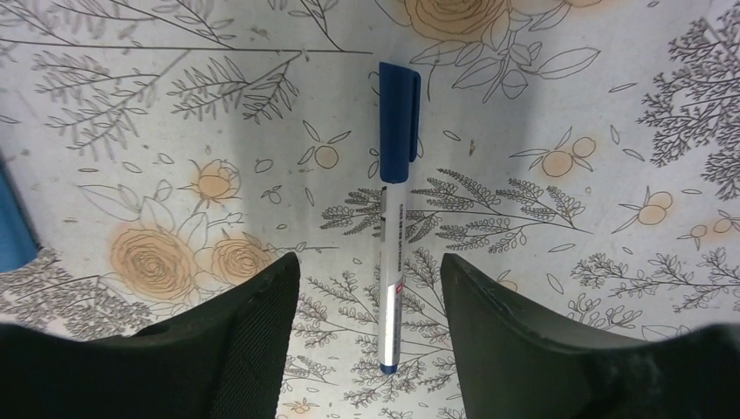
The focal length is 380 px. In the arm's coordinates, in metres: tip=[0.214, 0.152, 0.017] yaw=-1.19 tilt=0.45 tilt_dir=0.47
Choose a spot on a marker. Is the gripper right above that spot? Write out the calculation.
Marker: at (399, 78)
Spot straight below the gripper: (373, 242)
Offset right in the picture ≈ 0.010 m
Offset up in the picture ≈ 0.066 m
Picture right, in the arm's axes = (cos(yaw), sin(yaw)) = (cos(-1.19), sin(-1.19)) = (0.372, -0.928)
Picture up, in the arm's axes = (-sin(yaw), cos(yaw)) = (0.928, 0.372)
Move = offset right × picture right + offset up × picture up = 0.010 × (0.372, -0.928) + 0.066 × (0.928, 0.372) = (0.065, 0.015) m
Target = tip + move = (0.214, 0.152) + (0.065, 0.015) = (0.279, 0.167) m
Length of the move = √(0.065² + 0.015²) = 0.067 m
Lined up (within 0.02 m)? 0.067 ≥ 0.02, so no
